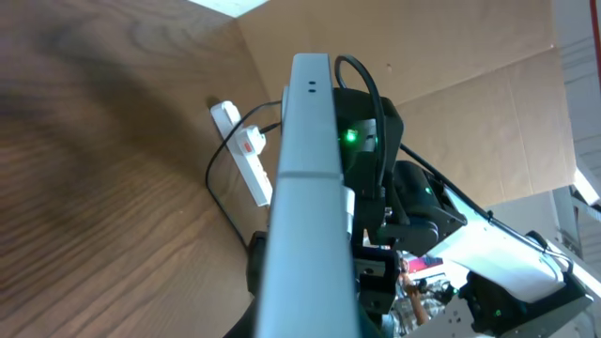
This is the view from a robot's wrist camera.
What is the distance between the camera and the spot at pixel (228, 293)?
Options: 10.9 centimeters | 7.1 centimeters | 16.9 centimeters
7.1 centimeters
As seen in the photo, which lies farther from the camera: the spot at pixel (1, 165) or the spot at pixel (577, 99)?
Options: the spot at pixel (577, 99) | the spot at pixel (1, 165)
the spot at pixel (577, 99)
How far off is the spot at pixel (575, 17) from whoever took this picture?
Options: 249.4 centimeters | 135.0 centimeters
249.4 centimeters
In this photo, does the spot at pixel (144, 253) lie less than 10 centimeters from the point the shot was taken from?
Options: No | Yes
No
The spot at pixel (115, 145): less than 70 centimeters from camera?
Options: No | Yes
Yes
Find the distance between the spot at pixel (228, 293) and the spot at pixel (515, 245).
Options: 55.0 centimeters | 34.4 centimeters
34.4 centimeters
